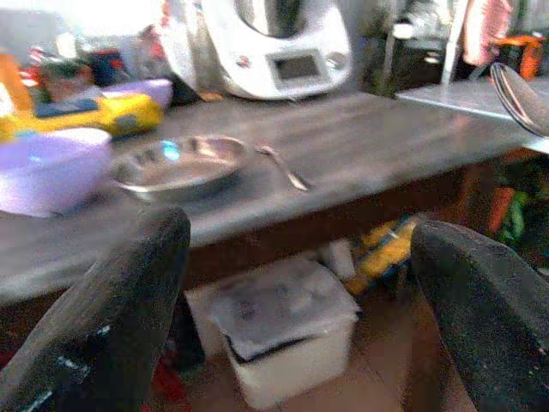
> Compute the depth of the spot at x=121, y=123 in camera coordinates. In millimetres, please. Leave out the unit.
564
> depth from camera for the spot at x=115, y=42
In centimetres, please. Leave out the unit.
77.9
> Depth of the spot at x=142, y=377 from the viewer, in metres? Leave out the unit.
0.071
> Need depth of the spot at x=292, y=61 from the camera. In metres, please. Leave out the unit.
0.707
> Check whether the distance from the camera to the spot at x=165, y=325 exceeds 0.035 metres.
Yes
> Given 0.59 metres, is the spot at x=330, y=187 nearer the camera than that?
Yes
